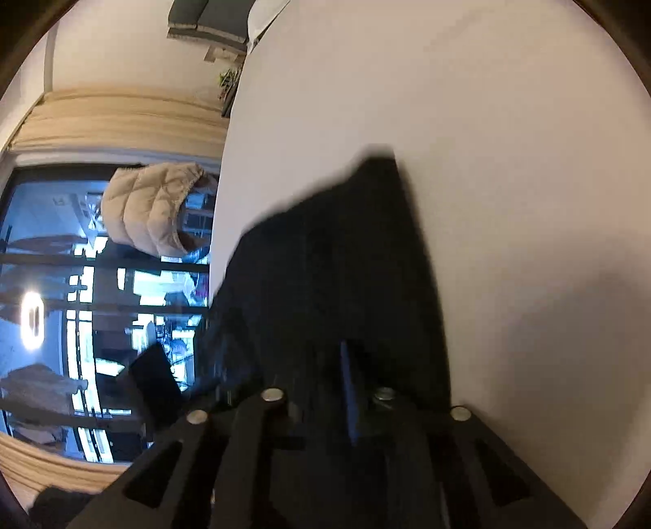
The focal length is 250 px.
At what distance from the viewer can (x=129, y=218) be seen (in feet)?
3.09

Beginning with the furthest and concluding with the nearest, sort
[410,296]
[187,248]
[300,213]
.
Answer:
[187,248]
[300,213]
[410,296]

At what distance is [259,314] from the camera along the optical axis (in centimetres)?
21.1

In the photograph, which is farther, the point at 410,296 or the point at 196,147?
the point at 196,147

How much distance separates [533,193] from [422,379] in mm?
87

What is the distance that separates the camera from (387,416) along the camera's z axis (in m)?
0.07

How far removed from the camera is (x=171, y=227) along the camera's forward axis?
1.04 meters

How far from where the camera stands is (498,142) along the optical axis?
0.232ft

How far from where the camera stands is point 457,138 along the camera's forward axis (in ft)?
0.28

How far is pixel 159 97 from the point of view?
3.843ft

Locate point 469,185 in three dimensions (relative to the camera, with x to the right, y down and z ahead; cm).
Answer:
(5.7, -3.8, 8.4)

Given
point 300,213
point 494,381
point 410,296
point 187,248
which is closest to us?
point 494,381

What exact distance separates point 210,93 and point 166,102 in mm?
379

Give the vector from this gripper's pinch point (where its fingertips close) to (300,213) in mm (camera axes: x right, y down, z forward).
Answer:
(-20, -83, 42)

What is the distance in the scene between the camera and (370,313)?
11.9 cm

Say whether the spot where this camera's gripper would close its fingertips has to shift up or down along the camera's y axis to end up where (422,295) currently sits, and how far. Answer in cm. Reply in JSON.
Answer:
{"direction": "up", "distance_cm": 3.0}

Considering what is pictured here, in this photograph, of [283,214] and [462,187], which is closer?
[462,187]

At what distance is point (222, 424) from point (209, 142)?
186.0 centimetres

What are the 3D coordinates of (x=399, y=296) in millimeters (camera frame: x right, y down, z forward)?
(32, 8, 108)

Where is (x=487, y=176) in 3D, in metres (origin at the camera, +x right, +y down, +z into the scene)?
(0.063, -0.040, 0.077)

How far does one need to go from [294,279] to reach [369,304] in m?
0.07

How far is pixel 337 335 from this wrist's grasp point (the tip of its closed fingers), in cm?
1.0

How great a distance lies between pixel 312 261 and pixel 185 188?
47.68 inches

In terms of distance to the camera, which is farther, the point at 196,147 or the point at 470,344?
the point at 196,147

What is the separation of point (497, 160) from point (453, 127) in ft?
0.09

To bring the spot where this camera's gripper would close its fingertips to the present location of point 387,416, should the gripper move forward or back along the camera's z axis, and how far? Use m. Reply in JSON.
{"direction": "back", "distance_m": 0.059}

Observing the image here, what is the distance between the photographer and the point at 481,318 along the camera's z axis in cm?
7.9
